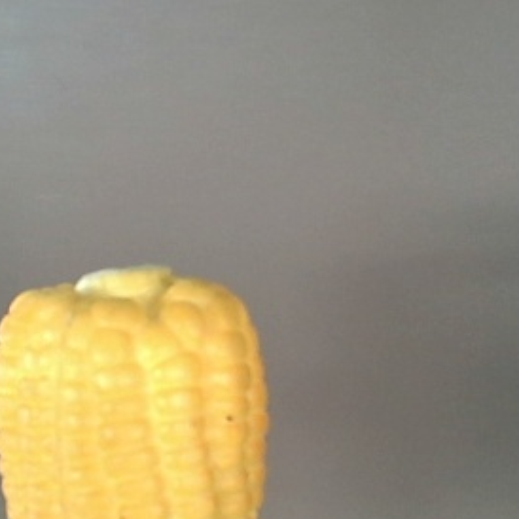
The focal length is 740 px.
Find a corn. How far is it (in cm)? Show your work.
Position in the image: (129, 389)
Edge pixels: (8, 512), (258, 512)
Span in pixels = 258 - 8 = 250 px
True span ≈ 4.3 cm
Distance from the camera = focal length * true span / span in pixels = 740 * 4.3 / 250 = 12.7 cm
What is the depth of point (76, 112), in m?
0.389
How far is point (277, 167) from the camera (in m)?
0.379
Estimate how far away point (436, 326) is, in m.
0.387
